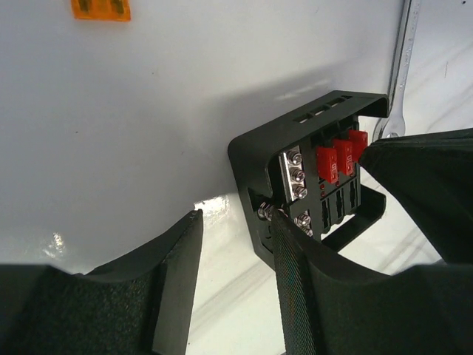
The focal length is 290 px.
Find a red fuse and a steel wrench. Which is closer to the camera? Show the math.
Red fuse: at (327, 169), depth ≈ 14.7 cm
Steel wrench: at (389, 127), depth ≈ 21.5 cm
Comparison: 14.7 < 21.5
Closer to the camera: red fuse
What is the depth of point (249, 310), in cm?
20.3
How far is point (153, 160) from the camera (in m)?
0.130
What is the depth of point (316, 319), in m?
0.064
